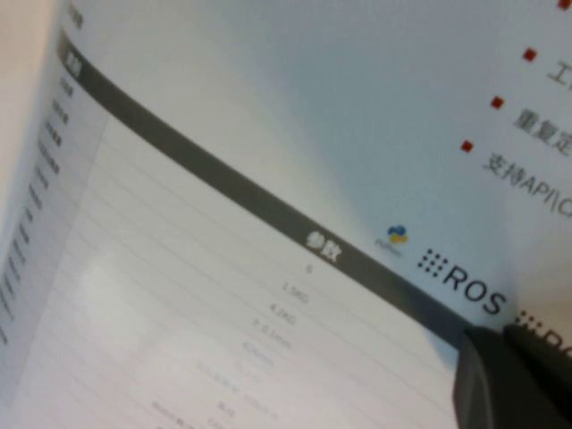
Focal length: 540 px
Please tell me the depth of the dark grey heading bar near [224, 188] as seen from the camera. No need to be exact. Reply in plain English. -> From the viewpoint of this photo, the dark grey heading bar near [224, 188] is 14 cm away.
I'd like the distance from the camera to the surface at [63, 385]. No need to be exact. Reply in plain English. -> From where the picture was taken, the surface at [63, 385] is about 19 cm away.
From where this photo was taken, how far away is the surface at [138, 296]? No need to be exact. Reply in plain English. -> The surface at [138, 296] appears at a camera distance of 16 cm.
depth of the surface at [201, 300]
No need to be exact. Reply in plain English. -> The surface at [201, 300] lies at roughly 15 cm from the camera.
Of the two, the surface at [540, 63] and the surface at [359, 190], which one is farther back? Reply in plain English. -> Of the pair the surface at [540, 63] and the surface at [359, 190], the one farther out is the surface at [359, 190].
the depth at the surface at [123, 314]? No need to be exact. Reply in plain English. -> The distance from the camera to the surface at [123, 314] is 16 cm.
